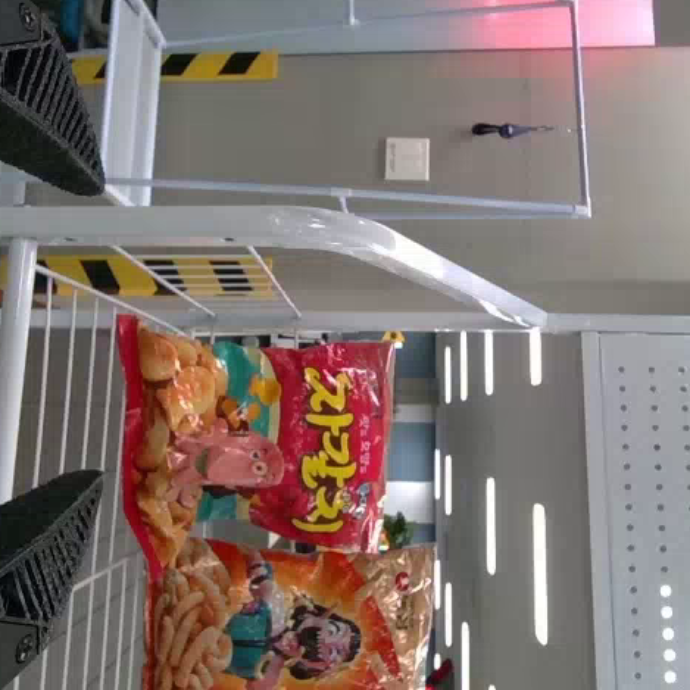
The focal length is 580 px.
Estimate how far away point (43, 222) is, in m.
0.261
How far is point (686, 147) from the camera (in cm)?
150.8
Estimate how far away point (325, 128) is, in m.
1.597
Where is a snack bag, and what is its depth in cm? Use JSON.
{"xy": [237, 617], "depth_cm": 40.8}
